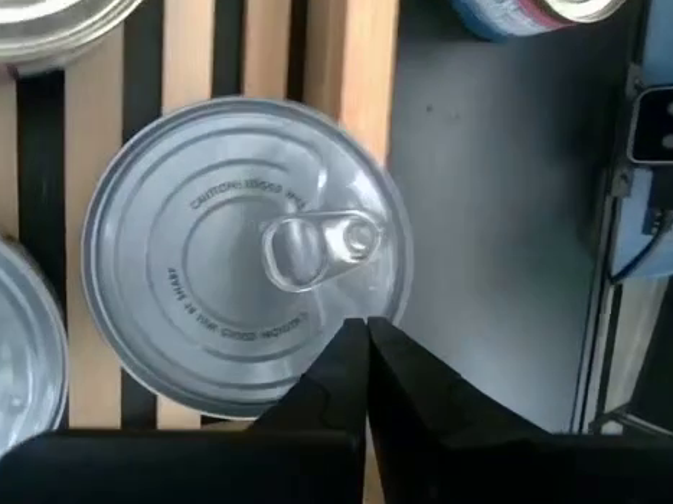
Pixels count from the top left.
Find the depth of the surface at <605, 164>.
It's 29.0 centimetres away.
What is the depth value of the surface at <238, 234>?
The surface at <238, 234> sits about 13.3 centimetres away.
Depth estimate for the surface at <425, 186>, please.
Approximately 21.5 centimetres.
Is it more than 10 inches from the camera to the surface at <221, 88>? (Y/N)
N
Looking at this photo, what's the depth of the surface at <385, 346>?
It's about 8.6 centimetres away.
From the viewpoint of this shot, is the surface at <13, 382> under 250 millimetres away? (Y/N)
Y
